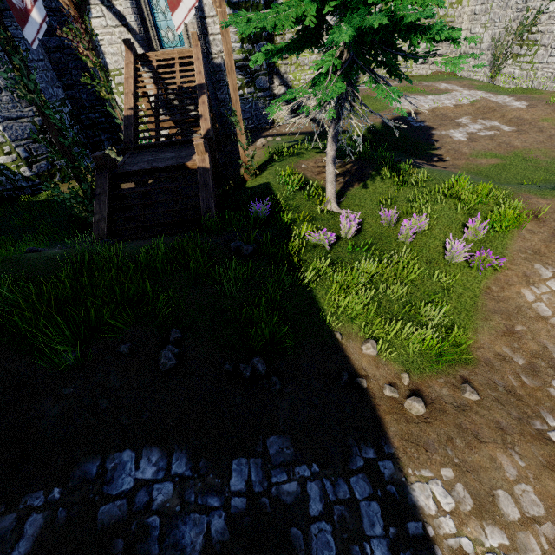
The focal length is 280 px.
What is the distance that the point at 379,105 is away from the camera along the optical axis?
20406mm

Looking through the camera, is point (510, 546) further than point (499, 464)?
No

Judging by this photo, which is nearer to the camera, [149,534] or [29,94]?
[149,534]

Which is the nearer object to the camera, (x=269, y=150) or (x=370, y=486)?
(x=370, y=486)

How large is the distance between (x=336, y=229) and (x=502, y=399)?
17.8ft

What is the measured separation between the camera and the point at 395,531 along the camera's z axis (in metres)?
3.35

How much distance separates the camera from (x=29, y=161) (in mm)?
14328

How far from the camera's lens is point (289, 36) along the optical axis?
58.3 feet

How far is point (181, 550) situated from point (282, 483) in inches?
48.4

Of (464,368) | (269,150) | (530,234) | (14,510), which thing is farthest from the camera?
(269,150)

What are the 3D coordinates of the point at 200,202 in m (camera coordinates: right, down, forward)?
(-2.21, -2.16, 7.99)

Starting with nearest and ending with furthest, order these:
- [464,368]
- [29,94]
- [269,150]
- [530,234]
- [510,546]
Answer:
[510,546], [464,368], [530,234], [29,94], [269,150]

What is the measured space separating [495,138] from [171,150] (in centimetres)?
1629

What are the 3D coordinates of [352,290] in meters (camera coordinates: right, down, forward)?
(1.57, 0.28, 5.80)

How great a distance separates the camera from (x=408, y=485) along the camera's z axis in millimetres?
3730

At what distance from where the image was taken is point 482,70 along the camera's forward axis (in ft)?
80.7

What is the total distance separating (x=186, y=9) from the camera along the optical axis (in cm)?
718

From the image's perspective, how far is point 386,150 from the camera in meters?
15.1

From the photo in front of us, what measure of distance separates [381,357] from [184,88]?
18386mm

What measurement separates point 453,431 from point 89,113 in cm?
2306

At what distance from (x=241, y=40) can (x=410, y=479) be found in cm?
2029

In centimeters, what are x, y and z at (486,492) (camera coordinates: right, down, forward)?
(278, 285, 368)

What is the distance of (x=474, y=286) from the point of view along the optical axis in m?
6.55
